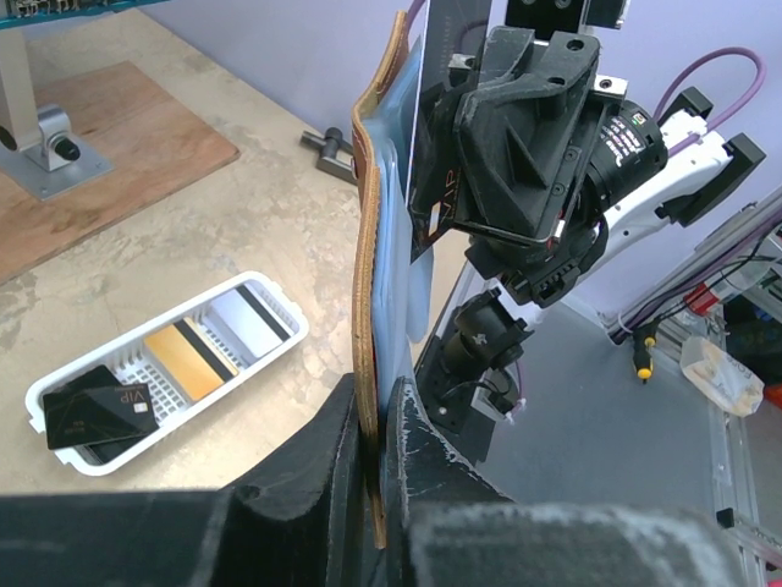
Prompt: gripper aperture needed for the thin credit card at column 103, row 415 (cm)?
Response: 5.1 centimeters

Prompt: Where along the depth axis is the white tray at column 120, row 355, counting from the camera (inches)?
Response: 20.4 inches

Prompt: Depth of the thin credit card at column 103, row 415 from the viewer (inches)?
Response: 18.4 inches

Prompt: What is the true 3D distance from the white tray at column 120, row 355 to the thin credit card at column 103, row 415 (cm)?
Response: 7.1 centimeters

